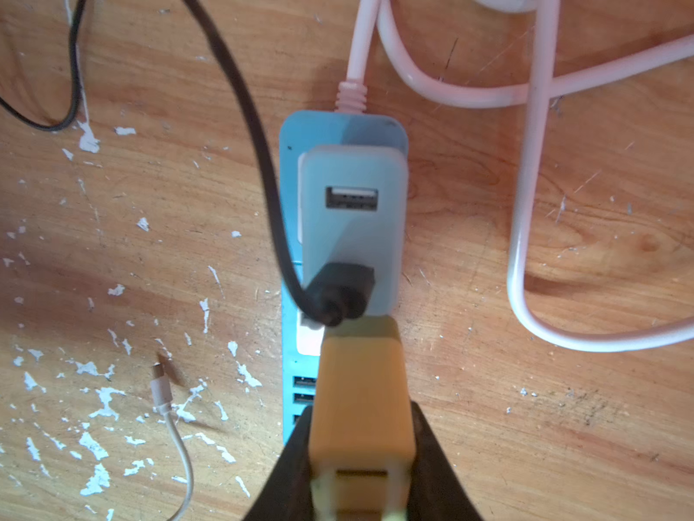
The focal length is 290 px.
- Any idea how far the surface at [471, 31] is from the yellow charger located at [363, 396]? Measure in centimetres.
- Roughly 14 cm in a straight line.
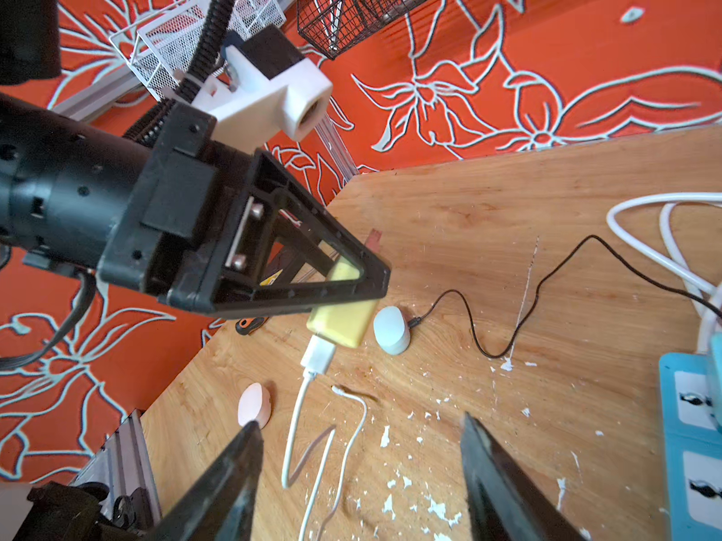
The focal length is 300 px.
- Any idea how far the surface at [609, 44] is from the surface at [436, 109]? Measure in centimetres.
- Roughly 28 cm in a straight line.
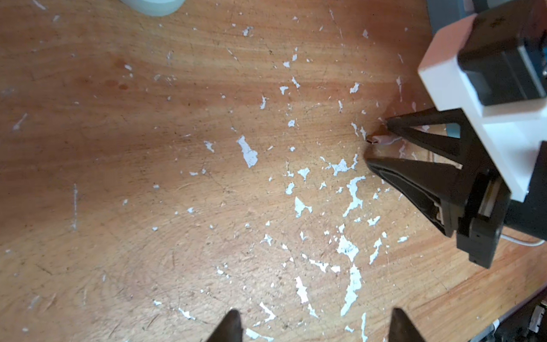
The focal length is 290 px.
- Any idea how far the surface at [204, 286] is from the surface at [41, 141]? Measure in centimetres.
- Roughly 11 cm in a straight line.
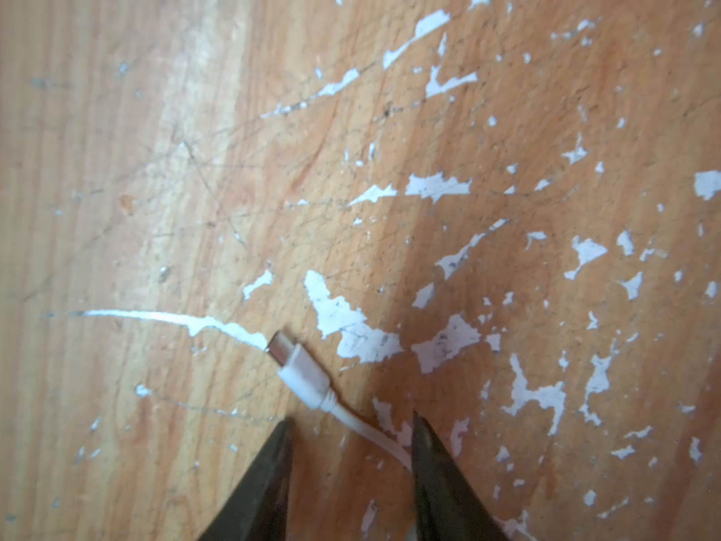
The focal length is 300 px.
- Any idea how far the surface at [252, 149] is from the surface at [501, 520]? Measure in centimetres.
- Roughly 15 cm in a straight line.
